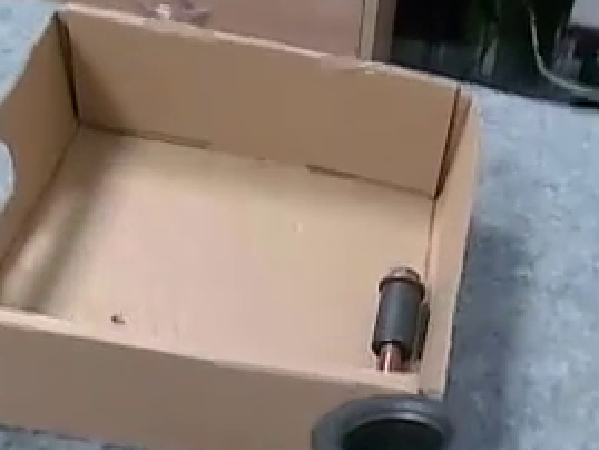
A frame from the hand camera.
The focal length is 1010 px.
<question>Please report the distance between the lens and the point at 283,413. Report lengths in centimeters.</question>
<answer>35.5cm, roughly.</answer>
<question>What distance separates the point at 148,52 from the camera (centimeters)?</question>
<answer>47.6cm, roughly.</answer>
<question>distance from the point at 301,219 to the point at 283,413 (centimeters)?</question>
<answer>roughly 13.9cm</answer>
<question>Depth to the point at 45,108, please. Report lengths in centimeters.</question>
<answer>The depth is 48.3cm.</answer>
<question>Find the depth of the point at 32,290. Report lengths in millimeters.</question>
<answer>442mm from the camera.</answer>
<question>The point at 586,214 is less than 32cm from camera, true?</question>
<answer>No</answer>
